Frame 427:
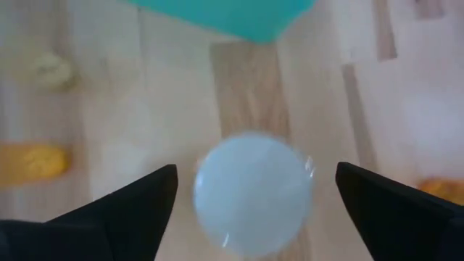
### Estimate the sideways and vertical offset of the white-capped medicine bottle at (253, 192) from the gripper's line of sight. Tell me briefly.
0.1 inches left and 0.2 inches down in the gripper's frame.

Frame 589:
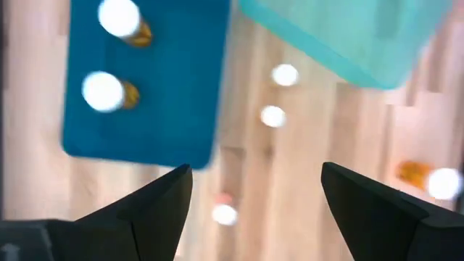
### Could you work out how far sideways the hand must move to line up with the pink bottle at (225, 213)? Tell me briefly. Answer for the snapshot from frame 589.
0.9 inches left or so.

